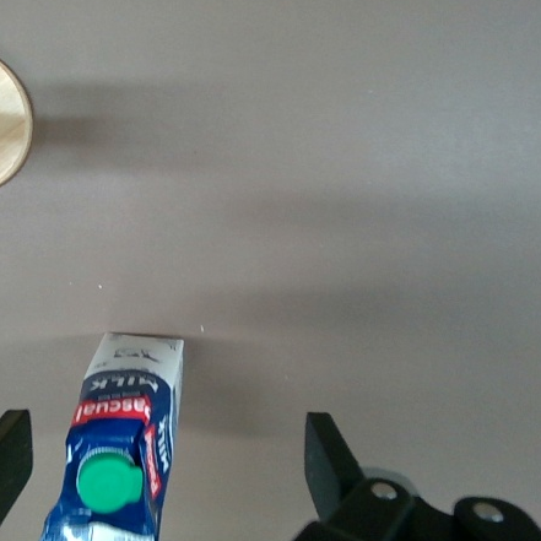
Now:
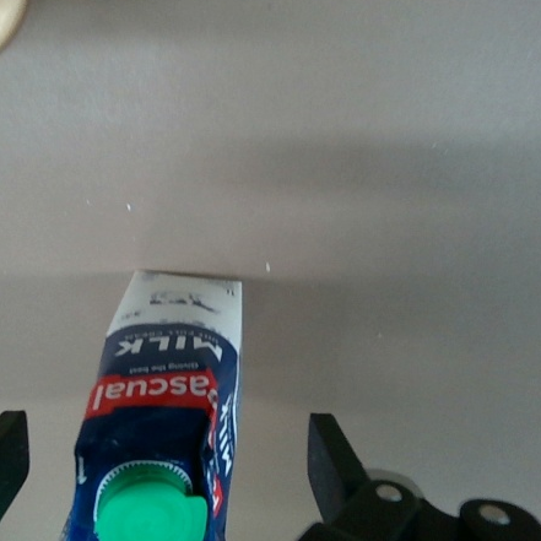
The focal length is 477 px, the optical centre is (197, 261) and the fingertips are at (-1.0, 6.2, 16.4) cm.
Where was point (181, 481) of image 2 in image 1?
[127, 460]
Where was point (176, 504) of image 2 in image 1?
[124, 473]
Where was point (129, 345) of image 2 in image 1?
[98, 383]
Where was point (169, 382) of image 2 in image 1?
[122, 403]
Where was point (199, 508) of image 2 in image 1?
[137, 475]
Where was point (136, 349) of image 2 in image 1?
[103, 385]
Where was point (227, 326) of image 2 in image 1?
[165, 371]
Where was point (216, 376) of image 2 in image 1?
[151, 400]
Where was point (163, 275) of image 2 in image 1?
[125, 335]
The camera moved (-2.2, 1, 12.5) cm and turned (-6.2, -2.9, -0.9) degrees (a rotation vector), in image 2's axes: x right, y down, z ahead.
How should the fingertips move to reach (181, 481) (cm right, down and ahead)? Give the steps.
In image 1: (127, 460)
Lens distortion: small
Corrected for the turn = (127, 460) rotated by (6.2, 2.9, 0.9) degrees = (151, 400)
Parallax in y = 400 - 481 = -81 px
Pixels from centre = 400 - 261 = 139 px
Depth = (focal length * move down - pixels from centre * move ahead) / parallax = (477 * 1 - 139 * 12.5) / (-81) = (477 - 1737.5) / (-81) = -1260.5 / (-81) = 15.6 cm
Right of the camera = (x - centre x) * depth / focal length = (181 - 197) * 15.6 / 477 = -0.5 cm
Down from the camera = (y - centre y) * depth / focal length = (481 - 261) * 15.6 / 477 = 7.2 cm
From the fingertips = (right, down, depth) - fingertips = (-0.5, 7.2, 15.6) - (-1.0, 6.2, 16.4) = (0.5, 1.0, -0.8) cm
Between the fingers? yes
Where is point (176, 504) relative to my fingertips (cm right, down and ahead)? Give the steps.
In image 1: (124, 473)
Lens distortion: small
Corrected for the turn = (124, 473) rotated by (6.2, 2.9, 0.9) degrees = (148, 412)
Parallax in y = 412 - 504 = -92 px
Pixels from centre = 412 - 261 = 151 px
Depth = (focal length * move down - pixels from centre * move ahead) / parallax = (477 * 1 - 151 * 12.5) / (-92) = (477 - 1887.5) / (-92) = -1410.5 / (-92) = 15.3 cm
Right of the camera = (x - centre x) * depth / focal length = (176 - 197) * 15.3 / 477 = -0.7 cm
Down from the camera = (y - centre y) * depth / focal length = (504 - 261) * 15.3 / 477 = 7.8 cm
From the fingertips = (right, down, depth) - fingertips = (-0.7, 7.8, 15.3) - (-1.0, 6.2, 16.4) = (0.3, 1.6, -1.1) cm
Between the fingers? maybe
